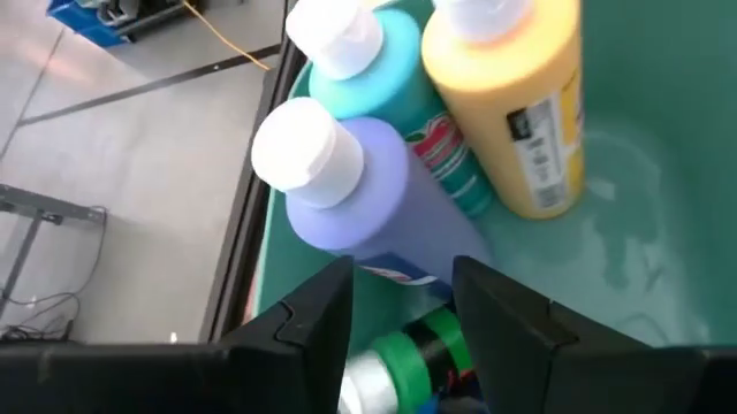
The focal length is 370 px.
Which way, right or left in the camera's view, would the yellow bottle at (519, 93) move if kicked on the side turned away from the lavender-blue bottle at (344, 183)?
left
If the robot must leave behind whichever item appears nearer the bottom of the photo, which of the green bottle at (428, 343) or the lavender-blue bottle at (344, 183) does it take?
the lavender-blue bottle
Which direction, right or left as seen in the image, should the yellow bottle at (519, 93) be nudged to get it closer to the teal bottle at (396, 79)?
left
